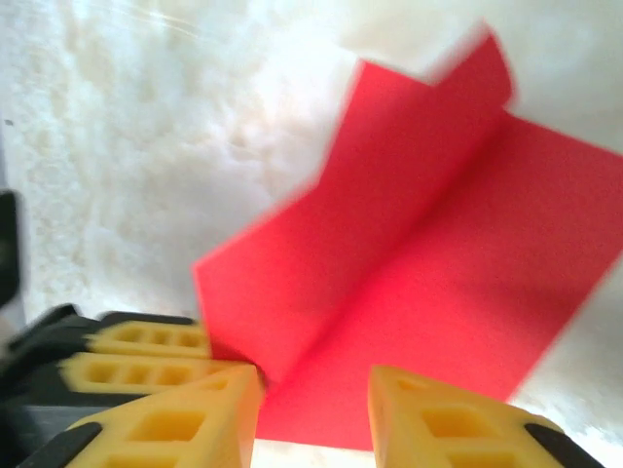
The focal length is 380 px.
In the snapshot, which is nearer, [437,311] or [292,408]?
[437,311]

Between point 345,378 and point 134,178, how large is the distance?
0.200 metres

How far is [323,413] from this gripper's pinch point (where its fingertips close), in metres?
0.066

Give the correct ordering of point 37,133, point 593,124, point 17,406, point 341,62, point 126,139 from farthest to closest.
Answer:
point 37,133
point 126,139
point 341,62
point 17,406
point 593,124

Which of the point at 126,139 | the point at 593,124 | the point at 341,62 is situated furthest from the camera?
the point at 126,139

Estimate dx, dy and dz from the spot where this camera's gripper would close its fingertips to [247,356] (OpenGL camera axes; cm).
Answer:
(-2.3, -0.6, -4.0)

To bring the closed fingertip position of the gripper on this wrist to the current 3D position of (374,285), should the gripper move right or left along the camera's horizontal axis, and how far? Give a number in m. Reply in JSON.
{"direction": "right", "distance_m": 0.021}

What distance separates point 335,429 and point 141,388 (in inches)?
2.96

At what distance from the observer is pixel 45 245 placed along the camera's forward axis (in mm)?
429

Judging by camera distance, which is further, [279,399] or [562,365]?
[279,399]

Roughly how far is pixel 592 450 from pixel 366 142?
109 millimetres

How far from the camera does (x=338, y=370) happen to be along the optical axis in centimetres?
14.3

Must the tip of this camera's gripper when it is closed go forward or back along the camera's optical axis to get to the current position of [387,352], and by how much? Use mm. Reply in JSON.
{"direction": "forward", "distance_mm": 38}

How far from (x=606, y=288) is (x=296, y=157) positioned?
0.366ft

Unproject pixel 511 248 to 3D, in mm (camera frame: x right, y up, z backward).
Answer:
(55, -3, -104)

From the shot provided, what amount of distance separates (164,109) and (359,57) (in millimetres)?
139

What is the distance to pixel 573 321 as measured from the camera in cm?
9.8

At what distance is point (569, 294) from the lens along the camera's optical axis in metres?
0.097

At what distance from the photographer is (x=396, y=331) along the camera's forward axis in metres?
0.129

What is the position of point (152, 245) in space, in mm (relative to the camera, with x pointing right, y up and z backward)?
(-105, -5, -252)

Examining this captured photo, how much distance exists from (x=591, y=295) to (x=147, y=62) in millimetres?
250

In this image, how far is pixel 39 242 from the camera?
0.446 metres

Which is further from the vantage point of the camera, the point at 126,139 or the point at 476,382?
the point at 126,139

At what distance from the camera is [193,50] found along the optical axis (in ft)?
0.650

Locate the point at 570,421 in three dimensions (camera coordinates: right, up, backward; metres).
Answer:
(0.069, -0.049, -0.101)

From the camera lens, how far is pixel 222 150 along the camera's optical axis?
0.190m

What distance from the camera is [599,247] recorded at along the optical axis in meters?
0.093
